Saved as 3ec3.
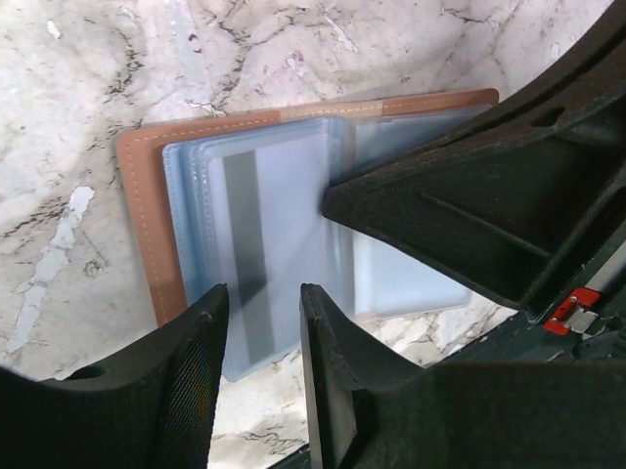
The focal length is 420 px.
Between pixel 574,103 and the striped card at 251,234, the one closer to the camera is pixel 574,103.
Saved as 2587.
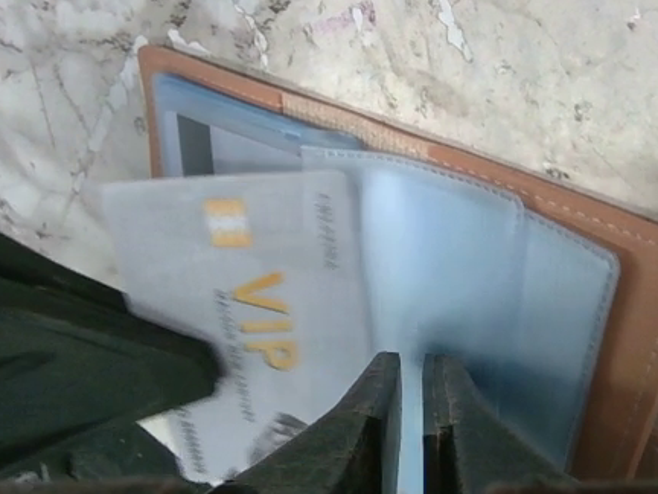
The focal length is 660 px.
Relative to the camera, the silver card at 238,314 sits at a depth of 16.1cm.
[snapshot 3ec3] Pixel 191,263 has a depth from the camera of 14.6cm.
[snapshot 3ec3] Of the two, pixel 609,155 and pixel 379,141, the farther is pixel 379,141.
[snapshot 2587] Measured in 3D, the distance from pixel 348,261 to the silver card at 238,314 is 3.0cm.
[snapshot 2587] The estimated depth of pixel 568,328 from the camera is 11.8cm.
